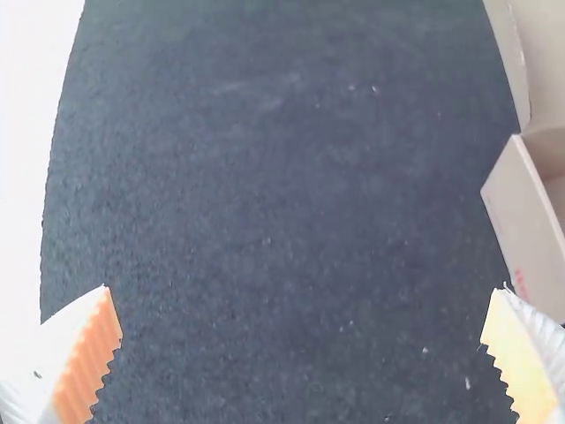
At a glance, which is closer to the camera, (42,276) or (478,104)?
(42,276)

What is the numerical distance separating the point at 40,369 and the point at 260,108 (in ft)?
1.133

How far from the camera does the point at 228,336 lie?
1.091 feet

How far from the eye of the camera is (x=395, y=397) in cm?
31.2

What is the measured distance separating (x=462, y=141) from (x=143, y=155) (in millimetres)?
271

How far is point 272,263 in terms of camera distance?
0.353 m

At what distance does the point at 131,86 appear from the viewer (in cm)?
42.7

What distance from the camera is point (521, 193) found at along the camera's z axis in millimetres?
302

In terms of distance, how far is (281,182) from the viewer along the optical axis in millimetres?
379

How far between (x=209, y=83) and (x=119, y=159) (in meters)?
0.107

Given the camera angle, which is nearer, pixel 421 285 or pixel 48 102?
pixel 421 285

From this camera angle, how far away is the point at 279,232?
0.363m

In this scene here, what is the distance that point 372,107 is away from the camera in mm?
405

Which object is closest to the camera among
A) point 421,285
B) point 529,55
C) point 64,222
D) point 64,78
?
point 529,55

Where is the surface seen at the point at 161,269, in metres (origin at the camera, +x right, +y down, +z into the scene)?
(-0.107, 0.037, 0.354)

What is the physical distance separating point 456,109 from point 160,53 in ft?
0.951

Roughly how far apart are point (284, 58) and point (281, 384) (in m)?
0.286

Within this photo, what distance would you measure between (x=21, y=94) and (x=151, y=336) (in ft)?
1.065

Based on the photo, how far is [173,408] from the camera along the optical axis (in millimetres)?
312

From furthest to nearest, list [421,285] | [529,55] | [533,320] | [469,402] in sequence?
[421,285], [469,402], [529,55], [533,320]

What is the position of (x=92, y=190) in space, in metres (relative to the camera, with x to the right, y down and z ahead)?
(-0.182, -0.026, 0.383)

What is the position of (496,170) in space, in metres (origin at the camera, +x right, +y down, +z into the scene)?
(0.140, -0.037, 0.331)

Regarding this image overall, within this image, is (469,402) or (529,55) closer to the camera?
(529,55)
